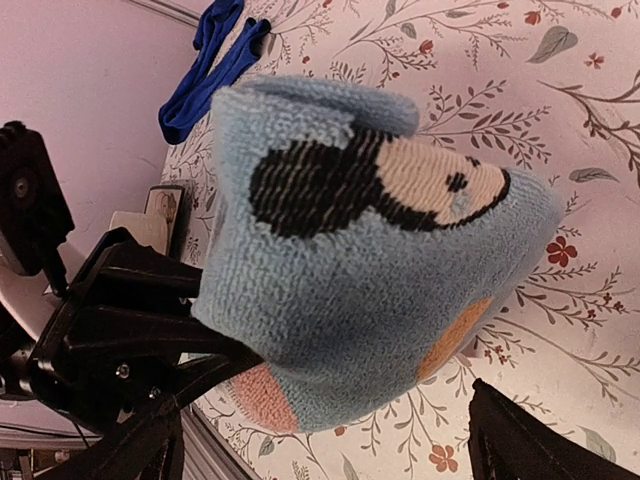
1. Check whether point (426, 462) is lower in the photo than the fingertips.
yes
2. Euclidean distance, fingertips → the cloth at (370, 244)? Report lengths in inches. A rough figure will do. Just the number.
2
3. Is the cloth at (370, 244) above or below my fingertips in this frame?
above
